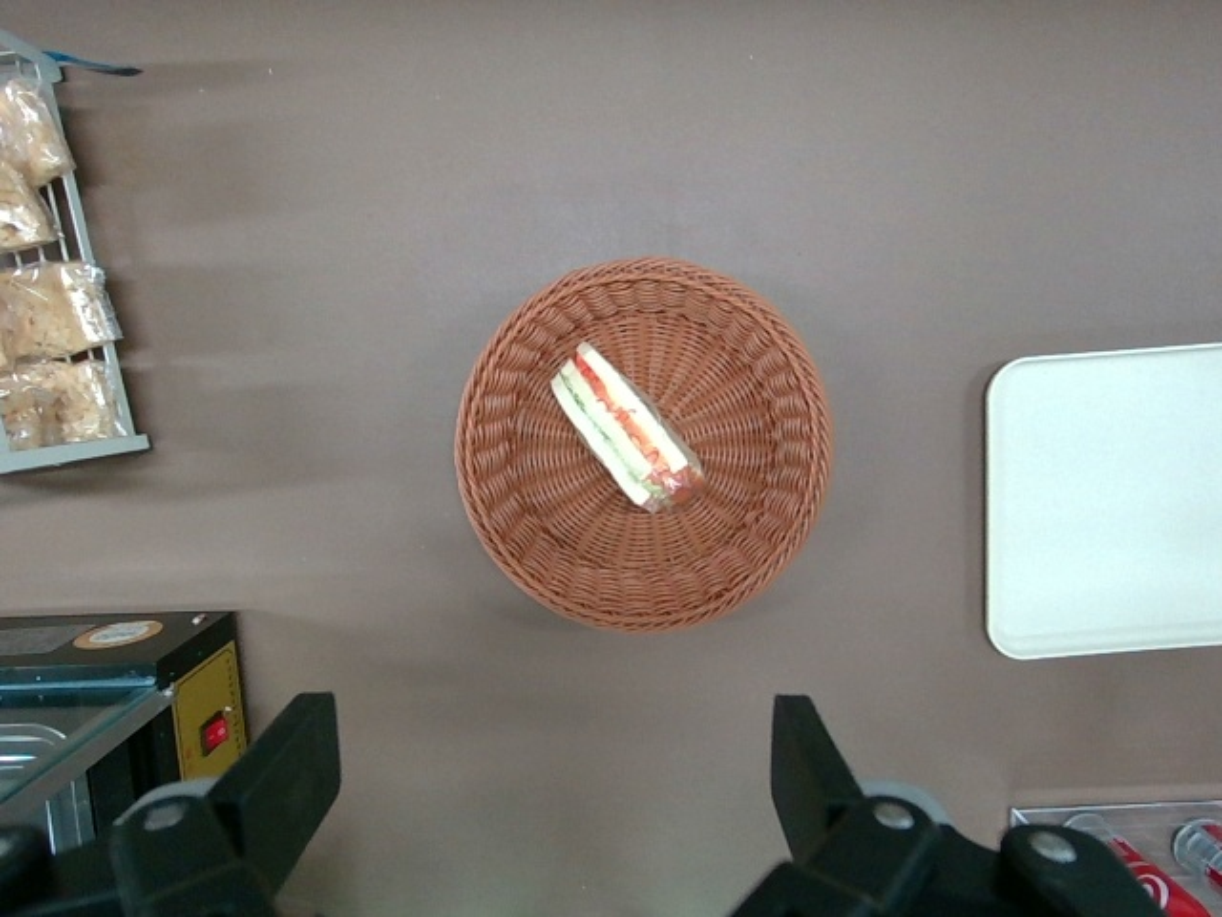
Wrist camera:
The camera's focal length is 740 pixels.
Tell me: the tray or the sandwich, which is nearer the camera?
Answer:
The sandwich.
